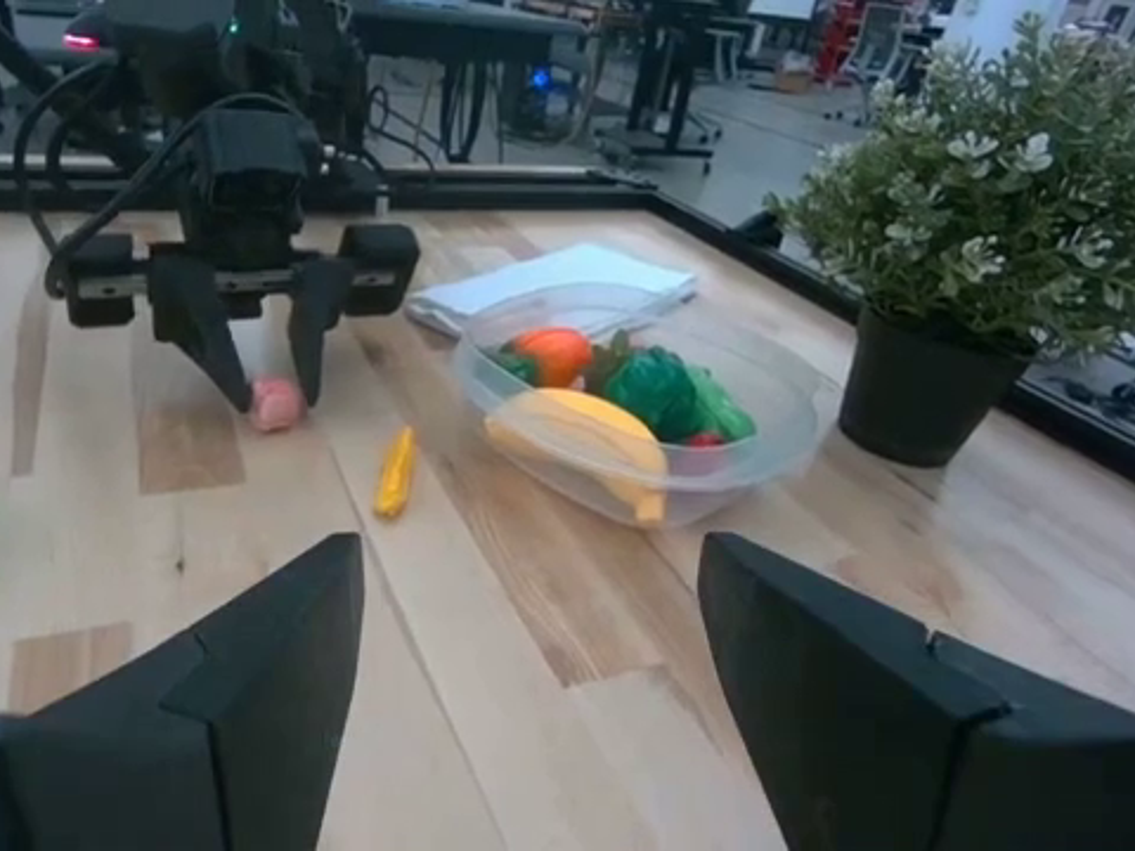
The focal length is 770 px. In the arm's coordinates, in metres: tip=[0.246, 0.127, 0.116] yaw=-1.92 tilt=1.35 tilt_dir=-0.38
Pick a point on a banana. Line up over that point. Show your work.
Banana: at (578, 414)
Spot straight below the gripper: below the picture
Gap right in the picture ≈ 0.054 m
Gap up in the picture ≈ 0.200 m
Picture right, in the arm's axes = (cos(yaw), sin(yaw)) = (cos(-1.92), sin(-1.92)) = (-0.342, -0.940)
Picture up, in the arm's axes = (-sin(yaw), cos(yaw)) = (0.940, -0.342)
Move = gap right · picture right + gap up · picture up = 0.054 · (-0.342, -0.940) + 0.200 · (0.940, -0.342) = (0.170, -0.119) m
New position = tip + move = (0.246, 0.127) + (0.170, -0.119) = (0.416, 0.008) m
Distance to move = √(0.170² + (-0.119)²) = 0.208 m
Already lined up (within 0.02 m)? 0.208 ≥ 0.02, so no
